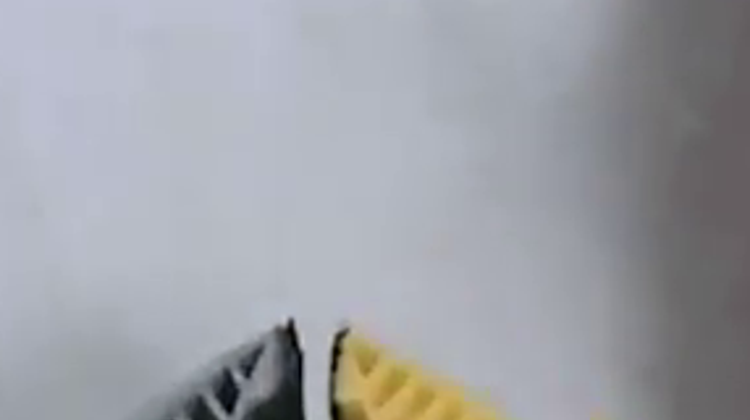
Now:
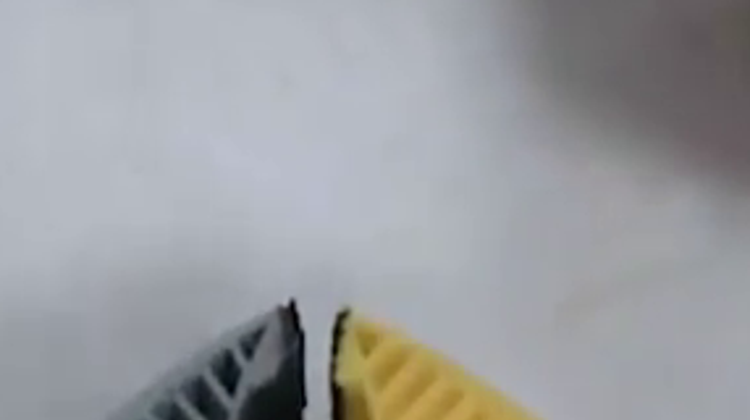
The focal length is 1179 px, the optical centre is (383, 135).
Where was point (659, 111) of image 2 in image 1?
out of view
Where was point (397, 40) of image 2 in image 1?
out of view
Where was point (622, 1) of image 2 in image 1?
out of view
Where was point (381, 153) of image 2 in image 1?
out of view
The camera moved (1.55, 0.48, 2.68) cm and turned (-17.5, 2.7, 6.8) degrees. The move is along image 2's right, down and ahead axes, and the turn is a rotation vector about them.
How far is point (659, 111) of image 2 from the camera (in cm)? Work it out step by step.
Match in image 1: out of view, so can't triangulate
Estimated depth ~ 15.2 cm
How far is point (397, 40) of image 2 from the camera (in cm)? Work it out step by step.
Match in image 1: out of view, so can't triangulate
Estimated depth ~ 15.3 cm
